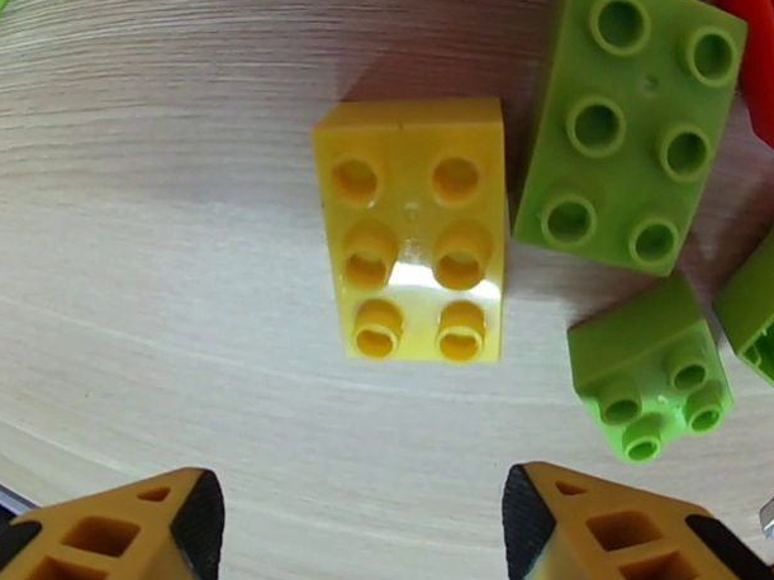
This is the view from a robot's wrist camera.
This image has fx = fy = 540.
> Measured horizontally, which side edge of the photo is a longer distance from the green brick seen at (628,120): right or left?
left
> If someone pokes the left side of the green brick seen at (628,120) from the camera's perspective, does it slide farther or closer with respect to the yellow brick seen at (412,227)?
farther
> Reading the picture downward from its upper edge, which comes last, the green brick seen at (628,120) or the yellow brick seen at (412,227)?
the yellow brick
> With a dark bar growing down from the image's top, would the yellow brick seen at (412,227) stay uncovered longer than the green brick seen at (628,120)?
yes
